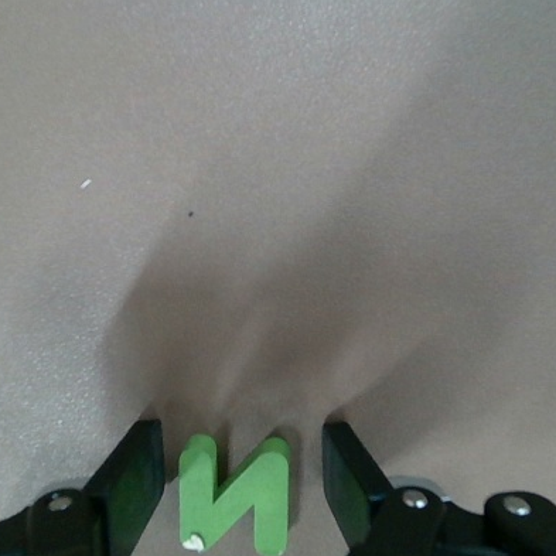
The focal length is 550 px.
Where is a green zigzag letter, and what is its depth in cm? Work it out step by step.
Location: (211, 508)
Opposite edges: (180, 494), (288, 497)
Apparent size = sqrt((288 - 180)^2 + (497 - 494)^2) = 108 px
Real size ≈ 2.9 cm
Distance = focal length * real size / apparent size = 550 * 2.9 / 108 = 14.8 cm
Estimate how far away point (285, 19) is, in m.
0.133
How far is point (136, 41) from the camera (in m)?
0.136
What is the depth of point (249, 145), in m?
0.138
